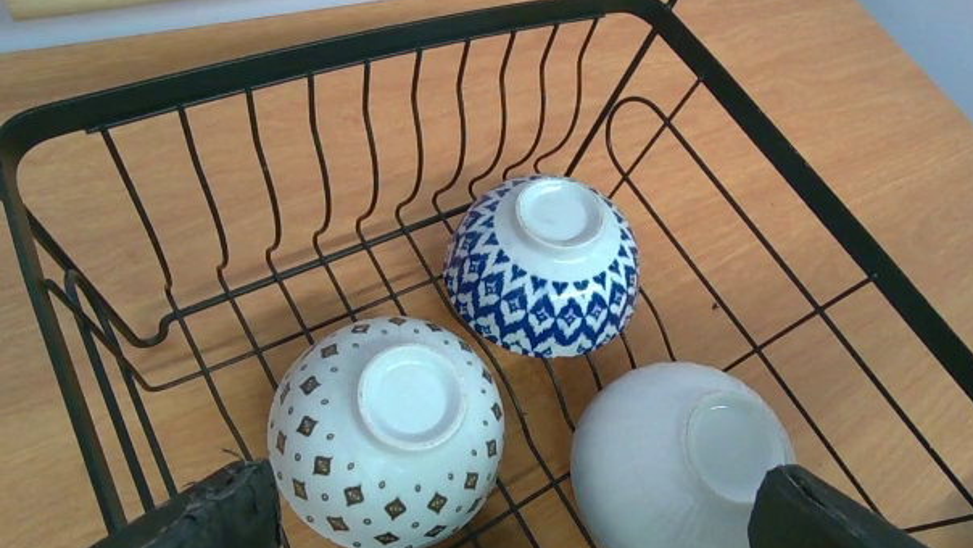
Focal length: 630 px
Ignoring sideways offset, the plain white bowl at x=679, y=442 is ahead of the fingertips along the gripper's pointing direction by 0.163 metres.
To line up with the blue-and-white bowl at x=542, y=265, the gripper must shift right.
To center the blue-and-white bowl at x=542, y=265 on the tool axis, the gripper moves 0.012 metres to the right and 0.064 metres down.
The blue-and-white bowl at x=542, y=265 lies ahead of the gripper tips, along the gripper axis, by 0.222 metres.
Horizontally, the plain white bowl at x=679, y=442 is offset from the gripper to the right.
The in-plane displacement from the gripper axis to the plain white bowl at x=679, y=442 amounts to 0.076 metres to the right and 0.128 metres down.
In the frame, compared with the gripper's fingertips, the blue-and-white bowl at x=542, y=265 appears higher.
